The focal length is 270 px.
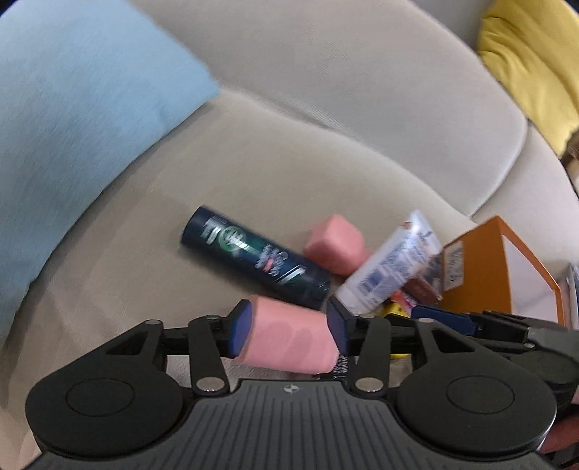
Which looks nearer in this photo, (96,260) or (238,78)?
(96,260)

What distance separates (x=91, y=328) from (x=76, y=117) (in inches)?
6.19

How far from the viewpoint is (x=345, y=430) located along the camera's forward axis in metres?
0.045

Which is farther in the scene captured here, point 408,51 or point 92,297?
point 408,51

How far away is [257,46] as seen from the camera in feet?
0.912

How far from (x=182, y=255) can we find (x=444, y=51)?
1.406ft

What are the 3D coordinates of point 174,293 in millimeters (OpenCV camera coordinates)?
(-85, 37, 181)

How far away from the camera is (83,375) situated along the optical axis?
5.0 centimetres

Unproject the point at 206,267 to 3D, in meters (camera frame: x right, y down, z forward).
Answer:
(-0.065, 0.019, 0.200)

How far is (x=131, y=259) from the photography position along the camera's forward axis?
0.177 metres

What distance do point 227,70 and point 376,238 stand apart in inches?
11.67

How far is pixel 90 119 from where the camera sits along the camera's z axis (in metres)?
0.150

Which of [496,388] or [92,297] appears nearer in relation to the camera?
[496,388]

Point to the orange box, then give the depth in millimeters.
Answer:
(481, 268), 252 millimeters

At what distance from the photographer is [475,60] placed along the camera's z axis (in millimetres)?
266

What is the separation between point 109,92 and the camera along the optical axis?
0.159 meters

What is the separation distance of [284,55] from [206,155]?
0.594ft

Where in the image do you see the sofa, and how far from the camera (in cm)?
(326, 145), 34.2 cm

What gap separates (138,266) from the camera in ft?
0.581
